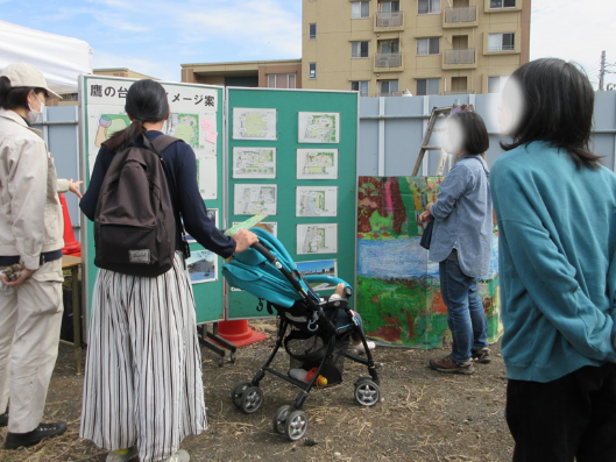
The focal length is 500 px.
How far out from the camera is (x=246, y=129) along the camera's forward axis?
4.29 meters

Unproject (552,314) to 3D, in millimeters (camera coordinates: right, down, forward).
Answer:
(711, 243, 1481)

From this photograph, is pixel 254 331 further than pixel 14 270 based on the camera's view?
Yes

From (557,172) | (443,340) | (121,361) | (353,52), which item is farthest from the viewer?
(353,52)

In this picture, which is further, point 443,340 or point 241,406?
point 443,340

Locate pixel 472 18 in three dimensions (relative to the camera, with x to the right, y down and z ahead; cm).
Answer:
(1022, -1327, 3075)

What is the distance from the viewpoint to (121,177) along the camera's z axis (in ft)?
7.06

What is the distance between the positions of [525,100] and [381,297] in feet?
10.3

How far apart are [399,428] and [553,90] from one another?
92.3 inches

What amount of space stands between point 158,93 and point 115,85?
1695 millimetres

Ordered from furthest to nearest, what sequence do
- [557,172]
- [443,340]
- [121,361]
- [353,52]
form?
1. [353,52]
2. [443,340]
3. [121,361]
4. [557,172]

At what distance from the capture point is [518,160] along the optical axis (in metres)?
1.54

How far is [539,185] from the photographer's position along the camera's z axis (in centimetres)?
150

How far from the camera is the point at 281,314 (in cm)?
322

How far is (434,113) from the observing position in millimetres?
5616

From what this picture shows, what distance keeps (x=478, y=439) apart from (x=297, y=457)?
109 centimetres

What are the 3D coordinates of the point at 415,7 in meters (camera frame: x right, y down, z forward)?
(6.89, -14.38, 31.64)

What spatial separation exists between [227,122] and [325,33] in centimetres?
3050

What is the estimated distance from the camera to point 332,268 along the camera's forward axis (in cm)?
459

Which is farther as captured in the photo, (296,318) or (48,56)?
(48,56)

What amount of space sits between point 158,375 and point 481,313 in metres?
2.72

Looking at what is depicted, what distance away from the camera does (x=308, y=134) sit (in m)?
4.39

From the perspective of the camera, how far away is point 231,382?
3899mm
